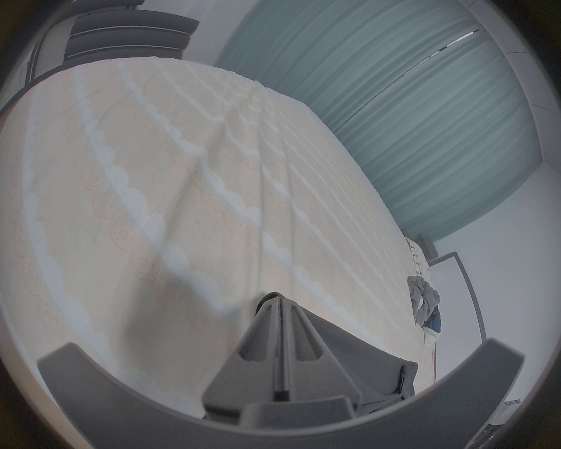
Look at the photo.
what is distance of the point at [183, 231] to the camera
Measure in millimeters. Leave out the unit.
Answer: 101
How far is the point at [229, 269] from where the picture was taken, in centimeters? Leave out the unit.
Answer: 11.3
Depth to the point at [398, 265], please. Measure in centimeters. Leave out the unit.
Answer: 50.0
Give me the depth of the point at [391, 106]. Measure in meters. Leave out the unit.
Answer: 0.876
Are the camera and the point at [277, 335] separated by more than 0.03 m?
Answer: Yes.
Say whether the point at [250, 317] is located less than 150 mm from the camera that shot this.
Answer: Yes.
